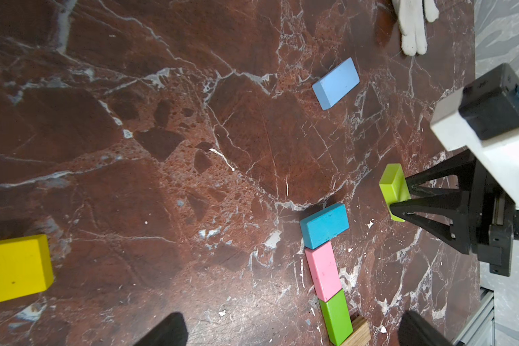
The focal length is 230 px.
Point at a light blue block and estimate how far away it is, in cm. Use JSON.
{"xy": [336, 83], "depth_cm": 25.7}
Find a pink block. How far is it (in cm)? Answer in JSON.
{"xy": [323, 274], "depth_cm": 25.7}
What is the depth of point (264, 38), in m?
0.221
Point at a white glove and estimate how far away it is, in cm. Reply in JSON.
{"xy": [413, 22], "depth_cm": 35.2}
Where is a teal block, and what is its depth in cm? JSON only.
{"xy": [323, 225], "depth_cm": 25.4}
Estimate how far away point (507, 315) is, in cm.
61.9
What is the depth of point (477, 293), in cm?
56.9
